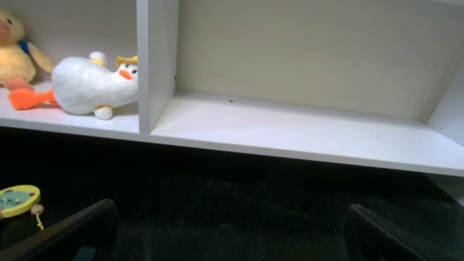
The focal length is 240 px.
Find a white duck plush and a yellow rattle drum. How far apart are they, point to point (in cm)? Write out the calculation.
White duck plush: at (90, 83), depth: about 29.5 cm
Yellow rattle drum: at (18, 199), depth: about 28.3 cm
Offset across the image: about 16.3 cm
Depth offset = 29.5 - 28.3 = 1.2 cm
Total distance = sqrt(offset across the image^2 + depth offset^2) = sqrt(16.3^2 + 1.2^2) = 16.3 cm
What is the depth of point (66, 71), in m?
0.29
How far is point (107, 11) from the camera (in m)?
0.39
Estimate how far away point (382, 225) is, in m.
0.07
